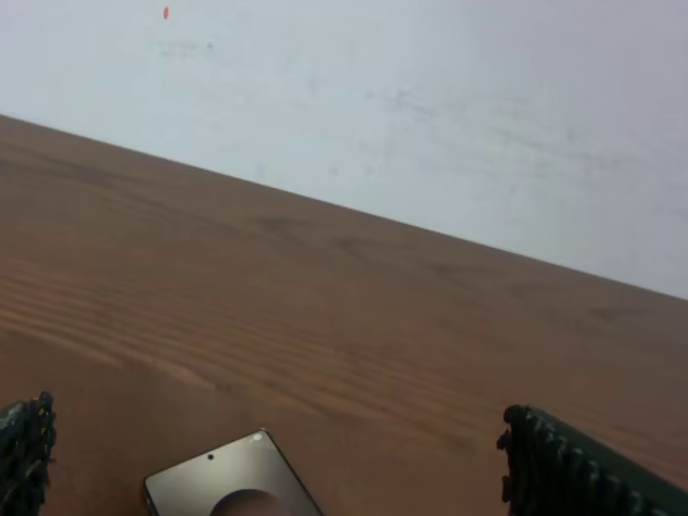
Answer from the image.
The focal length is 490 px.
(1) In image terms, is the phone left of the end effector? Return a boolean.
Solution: True
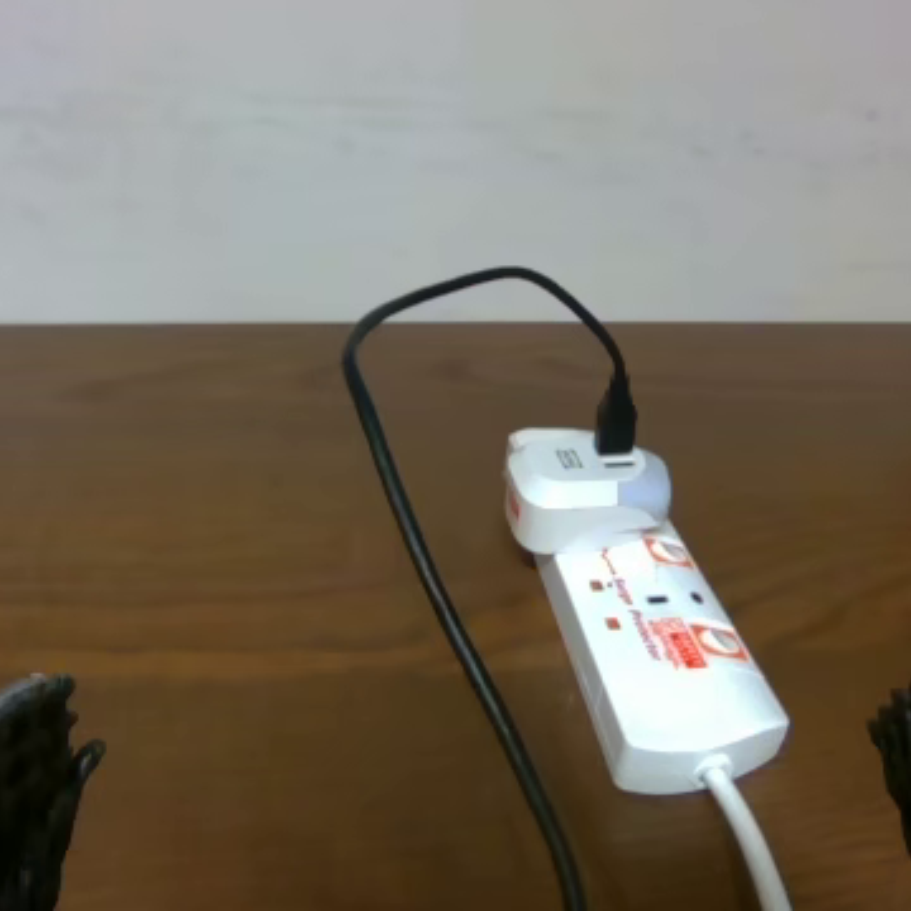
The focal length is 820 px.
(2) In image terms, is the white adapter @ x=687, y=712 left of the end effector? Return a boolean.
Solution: False
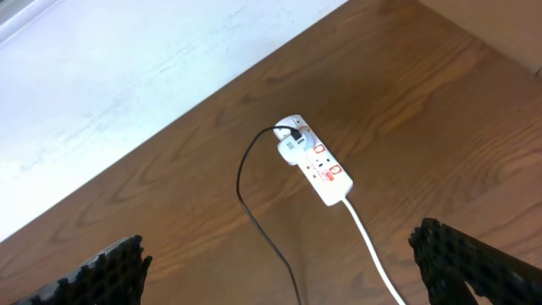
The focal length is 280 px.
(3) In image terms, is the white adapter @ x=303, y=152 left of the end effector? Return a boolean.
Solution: False
